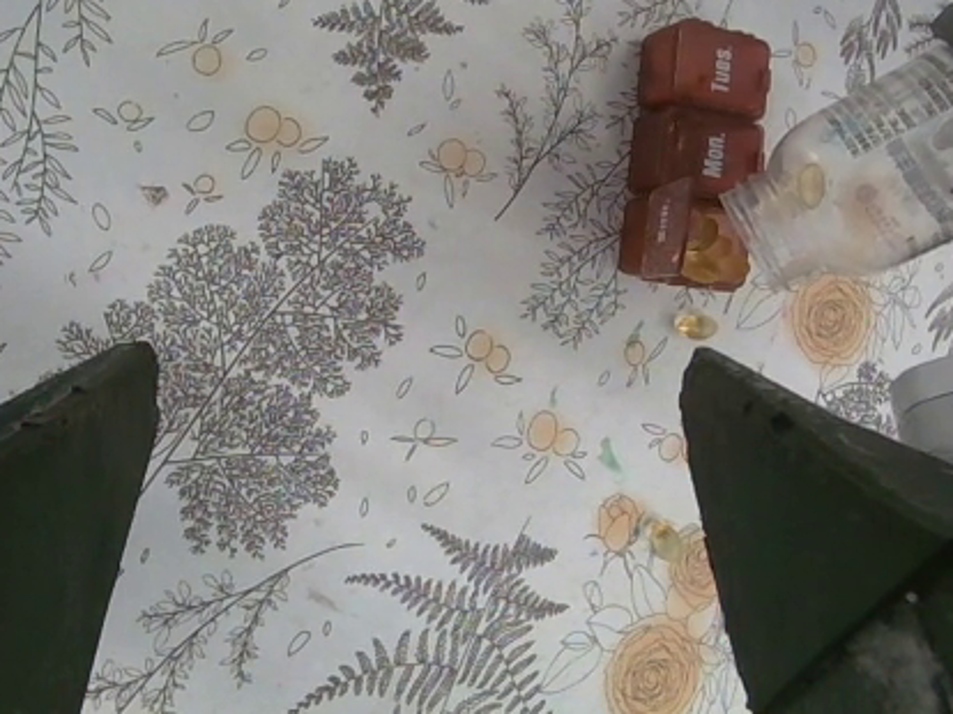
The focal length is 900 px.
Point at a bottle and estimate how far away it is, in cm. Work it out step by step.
Location: (889, 173)
Endpoints: (840, 101), (929, 249)
Apparent size = sqrt((929 - 840)**2 + (249 - 101)**2) = 173 px
Real size ~ 4.8 cm
Depth = focal length * real size / apparent size = 900 * 4.8 / 173 = 25.0 cm
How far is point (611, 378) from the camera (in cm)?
30.5
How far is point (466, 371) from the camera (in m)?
0.286
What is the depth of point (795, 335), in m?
0.333
